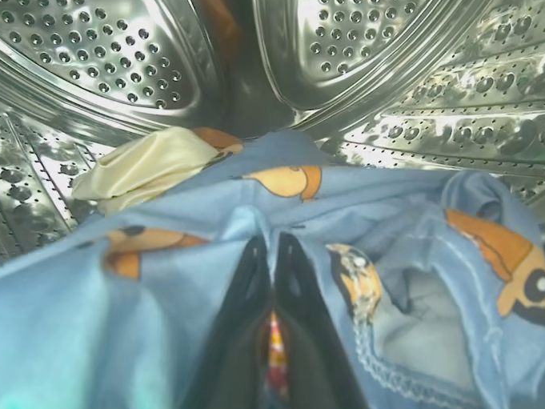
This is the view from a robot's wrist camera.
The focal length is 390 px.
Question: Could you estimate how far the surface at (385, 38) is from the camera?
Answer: Roughly 31.7 centimetres from the viewpoint.

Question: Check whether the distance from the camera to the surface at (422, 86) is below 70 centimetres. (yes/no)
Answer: Yes.

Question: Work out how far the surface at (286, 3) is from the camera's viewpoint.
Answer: It's roughly 30.6 centimetres from the lens.

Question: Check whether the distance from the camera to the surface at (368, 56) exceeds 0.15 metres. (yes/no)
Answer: Yes.

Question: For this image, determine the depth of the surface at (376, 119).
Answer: About 33.0 centimetres from the camera.

